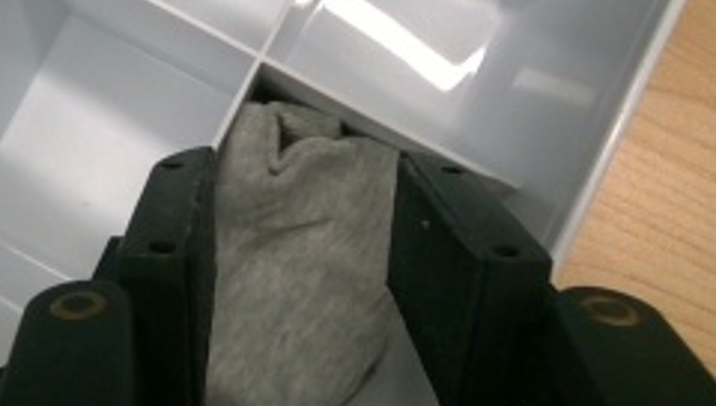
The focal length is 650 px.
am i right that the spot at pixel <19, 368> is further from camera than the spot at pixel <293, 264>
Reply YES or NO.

NO

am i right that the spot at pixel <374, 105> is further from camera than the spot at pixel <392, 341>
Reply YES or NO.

YES

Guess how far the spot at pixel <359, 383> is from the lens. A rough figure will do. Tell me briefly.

0.15m.

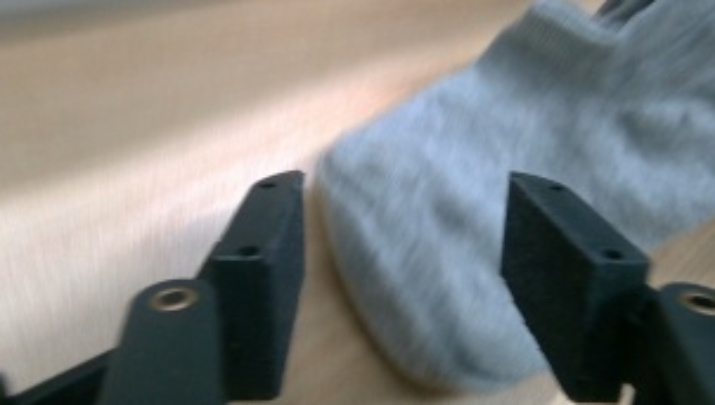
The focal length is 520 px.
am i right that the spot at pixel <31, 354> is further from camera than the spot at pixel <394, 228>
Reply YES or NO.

NO

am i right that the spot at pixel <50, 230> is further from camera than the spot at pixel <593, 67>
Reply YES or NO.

NO

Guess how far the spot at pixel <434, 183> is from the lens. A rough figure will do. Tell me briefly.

0.13m.

